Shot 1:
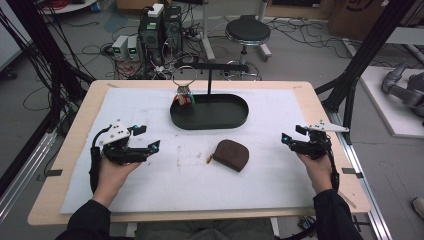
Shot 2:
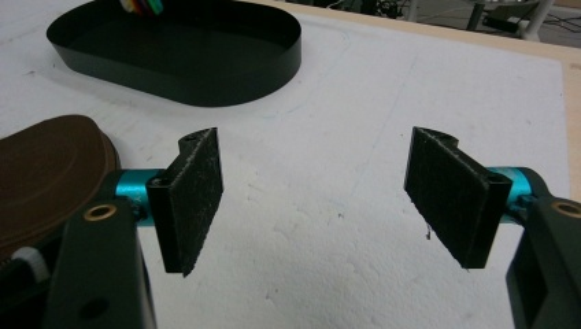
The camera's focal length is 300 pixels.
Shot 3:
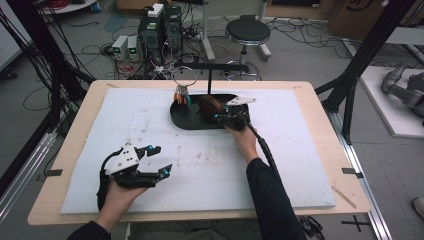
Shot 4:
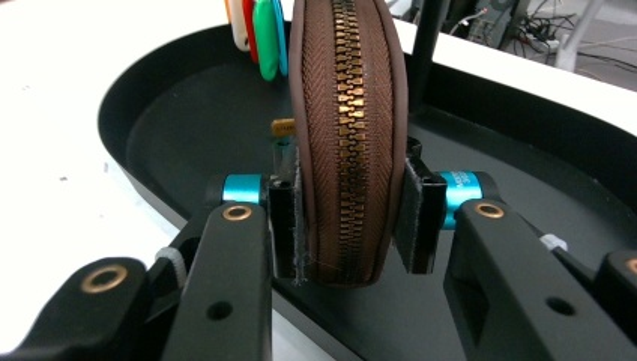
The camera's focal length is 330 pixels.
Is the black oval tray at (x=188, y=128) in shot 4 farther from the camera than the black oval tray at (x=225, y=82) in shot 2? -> no
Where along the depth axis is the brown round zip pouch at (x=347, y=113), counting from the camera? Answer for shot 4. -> about 3.1 inches
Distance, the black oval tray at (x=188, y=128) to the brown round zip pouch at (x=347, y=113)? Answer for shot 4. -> about 5.9 inches
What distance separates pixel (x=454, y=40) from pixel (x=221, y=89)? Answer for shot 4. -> about 8.5 inches
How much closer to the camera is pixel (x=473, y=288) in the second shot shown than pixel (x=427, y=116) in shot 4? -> 1.9 inches
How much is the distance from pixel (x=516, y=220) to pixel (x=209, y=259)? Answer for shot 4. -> about 2.5 inches
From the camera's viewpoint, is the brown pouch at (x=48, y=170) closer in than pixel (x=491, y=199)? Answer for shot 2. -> no
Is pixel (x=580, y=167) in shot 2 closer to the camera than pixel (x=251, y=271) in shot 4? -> no
